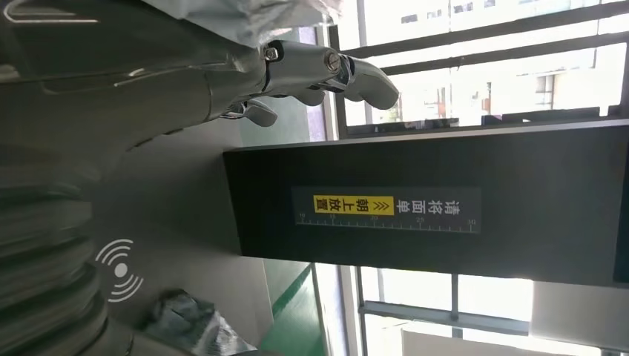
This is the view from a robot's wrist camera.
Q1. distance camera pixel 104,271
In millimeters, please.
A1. It's about 231 millimeters away.

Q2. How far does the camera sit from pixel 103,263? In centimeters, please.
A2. I'd say 23.1 centimeters.

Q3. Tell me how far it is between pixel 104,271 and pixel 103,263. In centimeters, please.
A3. That's roughly 0.6 centimeters.

